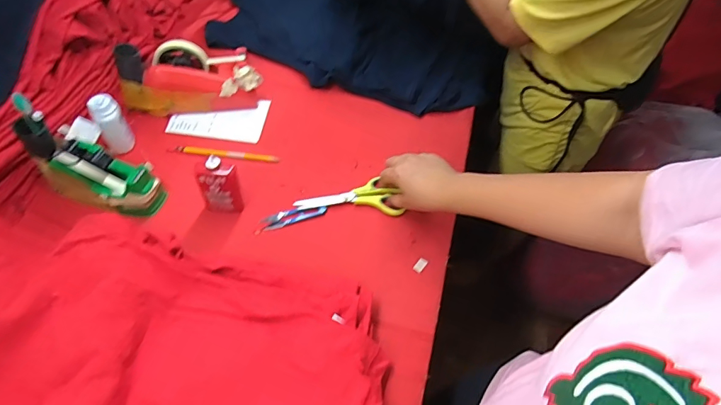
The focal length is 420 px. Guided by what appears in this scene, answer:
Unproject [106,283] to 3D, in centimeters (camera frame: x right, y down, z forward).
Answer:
(-29.7, 9.5, 48.9)

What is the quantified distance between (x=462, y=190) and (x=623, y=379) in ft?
1.186

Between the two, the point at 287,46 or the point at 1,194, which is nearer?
the point at 1,194

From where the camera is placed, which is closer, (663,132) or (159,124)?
(159,124)

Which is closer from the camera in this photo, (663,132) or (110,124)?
(110,124)

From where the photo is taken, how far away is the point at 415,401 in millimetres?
528

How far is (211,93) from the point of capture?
0.757 m

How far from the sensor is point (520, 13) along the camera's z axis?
72.9 cm

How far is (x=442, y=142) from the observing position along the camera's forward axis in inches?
32.03

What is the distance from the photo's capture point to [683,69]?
1.164 metres

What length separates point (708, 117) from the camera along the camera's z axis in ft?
3.641

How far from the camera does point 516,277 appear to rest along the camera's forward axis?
1.501 meters

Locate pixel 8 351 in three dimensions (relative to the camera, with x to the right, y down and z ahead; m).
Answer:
(-0.384, 0.163, 0.456)

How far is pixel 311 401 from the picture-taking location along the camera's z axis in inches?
18.82

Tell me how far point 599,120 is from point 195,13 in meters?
0.930

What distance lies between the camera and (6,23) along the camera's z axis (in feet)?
2.061

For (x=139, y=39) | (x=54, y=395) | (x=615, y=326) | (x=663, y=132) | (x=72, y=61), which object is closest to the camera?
(x=615, y=326)

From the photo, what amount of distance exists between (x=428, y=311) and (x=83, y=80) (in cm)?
68.8

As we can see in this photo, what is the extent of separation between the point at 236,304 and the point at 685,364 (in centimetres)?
45.8

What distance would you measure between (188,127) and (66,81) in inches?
7.97

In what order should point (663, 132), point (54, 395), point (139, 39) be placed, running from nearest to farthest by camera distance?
point (54, 395), point (139, 39), point (663, 132)

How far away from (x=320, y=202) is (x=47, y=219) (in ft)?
1.362

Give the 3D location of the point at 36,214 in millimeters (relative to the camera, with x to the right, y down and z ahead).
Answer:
(-492, 19, 633)
